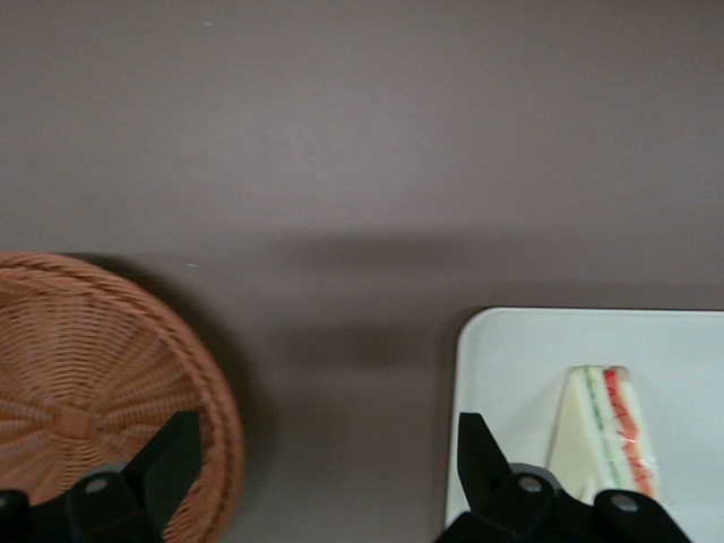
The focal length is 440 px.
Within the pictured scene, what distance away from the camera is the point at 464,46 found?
328 mm

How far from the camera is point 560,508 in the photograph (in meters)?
0.100

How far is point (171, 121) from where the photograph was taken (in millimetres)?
334

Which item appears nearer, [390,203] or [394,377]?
[390,203]

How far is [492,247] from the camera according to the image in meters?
0.356

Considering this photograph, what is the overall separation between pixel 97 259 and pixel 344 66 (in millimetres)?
248

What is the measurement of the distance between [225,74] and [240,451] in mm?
284

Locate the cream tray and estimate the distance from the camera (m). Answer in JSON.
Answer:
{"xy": [510, 361], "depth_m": 0.372}

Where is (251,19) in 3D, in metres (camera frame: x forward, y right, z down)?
(0.323, -0.084, -0.191)

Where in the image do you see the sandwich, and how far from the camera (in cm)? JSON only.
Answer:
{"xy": [606, 437], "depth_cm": 33.4}

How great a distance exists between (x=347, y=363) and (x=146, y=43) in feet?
0.959

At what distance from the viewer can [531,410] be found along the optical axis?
38.2 cm

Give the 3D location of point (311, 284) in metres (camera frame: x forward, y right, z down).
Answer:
(0.359, -0.044, 0.006)

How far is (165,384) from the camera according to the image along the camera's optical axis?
14.11 inches

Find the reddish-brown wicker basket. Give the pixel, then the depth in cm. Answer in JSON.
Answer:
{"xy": [78, 395], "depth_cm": 36.1}

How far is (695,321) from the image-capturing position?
37.0 cm

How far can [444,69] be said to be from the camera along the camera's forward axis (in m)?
0.331

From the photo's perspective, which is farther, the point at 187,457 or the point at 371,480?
the point at 371,480

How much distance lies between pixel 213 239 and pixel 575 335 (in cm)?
31.0

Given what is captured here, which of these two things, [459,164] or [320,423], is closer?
[459,164]
